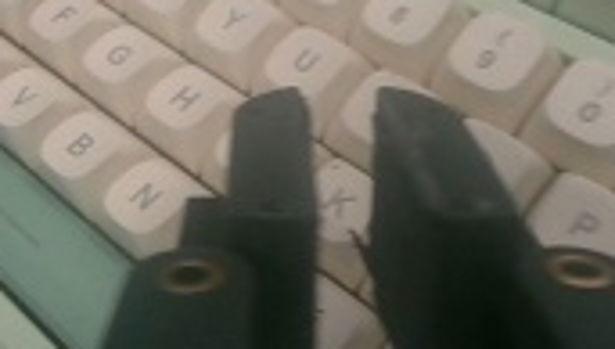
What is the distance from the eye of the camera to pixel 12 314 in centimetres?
13.5

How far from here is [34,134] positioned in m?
0.15

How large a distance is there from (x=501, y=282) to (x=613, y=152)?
0.185ft

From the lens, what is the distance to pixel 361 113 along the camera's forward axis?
137 mm

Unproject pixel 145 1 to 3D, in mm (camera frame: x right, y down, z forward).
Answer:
(-34, -36, 161)

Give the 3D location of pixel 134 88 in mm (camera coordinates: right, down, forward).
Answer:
(-34, -17, 151)

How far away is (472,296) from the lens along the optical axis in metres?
0.08

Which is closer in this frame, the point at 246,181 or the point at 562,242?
the point at 246,181

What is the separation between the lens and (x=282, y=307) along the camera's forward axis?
77 mm

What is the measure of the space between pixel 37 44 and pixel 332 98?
67mm

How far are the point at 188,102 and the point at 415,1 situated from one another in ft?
0.15

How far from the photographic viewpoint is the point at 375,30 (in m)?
0.14

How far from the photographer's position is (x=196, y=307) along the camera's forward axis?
69 millimetres

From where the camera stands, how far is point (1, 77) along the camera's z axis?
0.16 m

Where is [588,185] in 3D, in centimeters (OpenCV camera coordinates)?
(4.4, 0.2, 12.3)

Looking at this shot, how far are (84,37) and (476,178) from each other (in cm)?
10.3

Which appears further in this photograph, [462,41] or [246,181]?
[462,41]

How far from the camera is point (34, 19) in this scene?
0.16 metres

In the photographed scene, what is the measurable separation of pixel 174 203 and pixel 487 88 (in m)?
0.06

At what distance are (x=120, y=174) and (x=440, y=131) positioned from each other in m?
0.07
